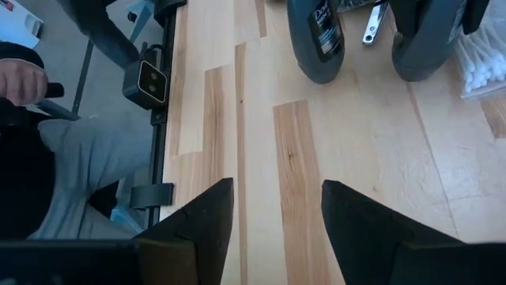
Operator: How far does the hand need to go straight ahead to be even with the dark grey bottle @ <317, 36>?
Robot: 5 inches
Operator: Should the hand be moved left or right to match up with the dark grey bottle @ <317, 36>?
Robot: Right
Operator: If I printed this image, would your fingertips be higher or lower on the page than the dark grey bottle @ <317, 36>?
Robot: Lower
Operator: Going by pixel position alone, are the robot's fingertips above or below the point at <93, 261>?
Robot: Above
